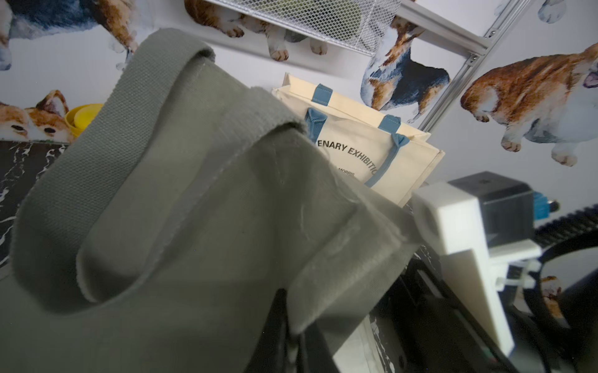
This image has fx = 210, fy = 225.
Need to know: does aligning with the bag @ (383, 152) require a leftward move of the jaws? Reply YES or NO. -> NO
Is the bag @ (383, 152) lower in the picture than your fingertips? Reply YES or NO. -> NO.
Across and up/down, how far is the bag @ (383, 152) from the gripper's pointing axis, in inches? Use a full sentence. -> In the gripper's own frame, pointing the fingers straight at the bag @ (383, 152) calls for a shift of 7 in right and 2 in down.
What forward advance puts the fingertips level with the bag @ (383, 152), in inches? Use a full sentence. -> The forward distance from the fingertips along the gripper's pointing direction to the bag @ (383, 152) is 13 in.
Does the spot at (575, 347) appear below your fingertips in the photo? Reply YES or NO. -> YES.
